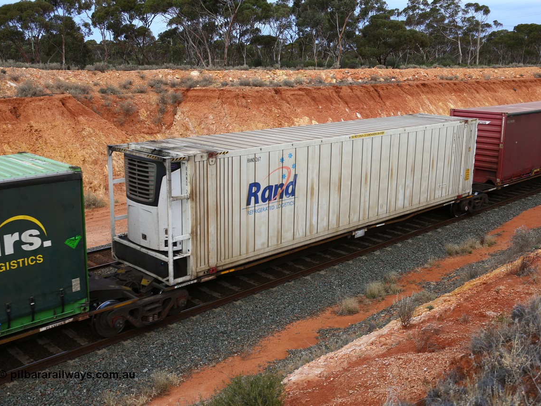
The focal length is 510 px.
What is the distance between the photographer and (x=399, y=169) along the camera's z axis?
541 inches

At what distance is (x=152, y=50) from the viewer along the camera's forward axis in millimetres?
55428

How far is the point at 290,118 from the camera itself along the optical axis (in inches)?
1138

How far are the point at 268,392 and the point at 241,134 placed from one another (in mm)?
7803

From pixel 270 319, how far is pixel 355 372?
146 inches

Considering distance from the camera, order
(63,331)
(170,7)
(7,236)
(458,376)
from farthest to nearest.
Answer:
(170,7) > (63,331) > (7,236) > (458,376)

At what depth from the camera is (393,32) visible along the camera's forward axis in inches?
2251

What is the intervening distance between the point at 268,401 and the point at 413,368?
1779 millimetres

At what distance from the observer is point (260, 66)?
150 feet

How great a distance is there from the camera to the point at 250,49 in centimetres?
5553

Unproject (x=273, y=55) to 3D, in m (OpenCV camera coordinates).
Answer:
(0.33, -16.68, 58.03)

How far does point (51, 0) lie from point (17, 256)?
42.9 metres

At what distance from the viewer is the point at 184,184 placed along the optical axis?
9.22 m

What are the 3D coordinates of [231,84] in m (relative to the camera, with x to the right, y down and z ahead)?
(-2.31, -6.95, 30.02)

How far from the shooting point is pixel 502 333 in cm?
570

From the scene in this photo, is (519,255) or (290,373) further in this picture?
(519,255)

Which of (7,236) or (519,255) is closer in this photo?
(7,236)

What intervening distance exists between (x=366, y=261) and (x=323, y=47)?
171 feet

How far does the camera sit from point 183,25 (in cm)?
4887

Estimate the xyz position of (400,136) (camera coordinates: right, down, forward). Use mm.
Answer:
(3431, -1746, 13502)

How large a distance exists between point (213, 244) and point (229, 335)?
174 cm

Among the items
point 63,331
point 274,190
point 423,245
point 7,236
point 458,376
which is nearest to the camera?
point 458,376

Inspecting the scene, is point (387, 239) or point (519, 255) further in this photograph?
point (387, 239)
